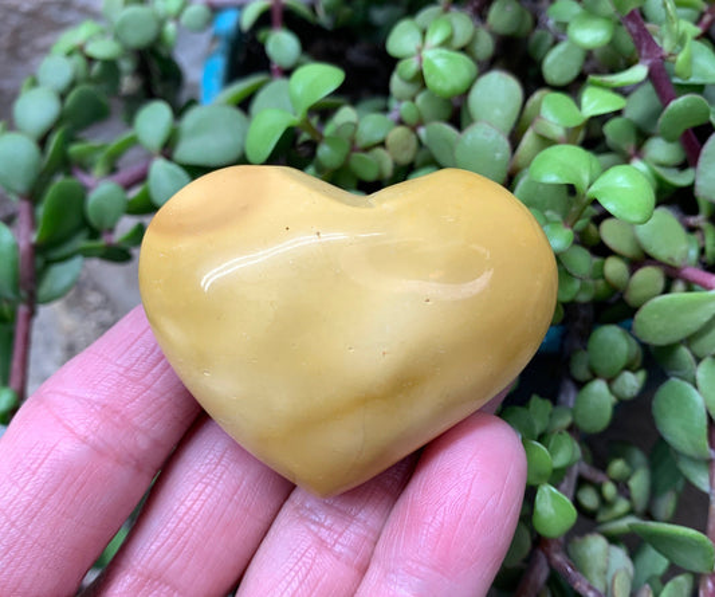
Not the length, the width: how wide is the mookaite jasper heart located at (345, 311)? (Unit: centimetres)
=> 6.5
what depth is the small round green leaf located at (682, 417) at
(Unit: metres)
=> 0.191
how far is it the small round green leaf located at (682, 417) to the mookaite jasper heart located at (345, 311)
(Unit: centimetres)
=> 6.3
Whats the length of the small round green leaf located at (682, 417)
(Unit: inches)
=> 0.6
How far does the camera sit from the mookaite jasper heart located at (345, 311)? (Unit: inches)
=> 7.0
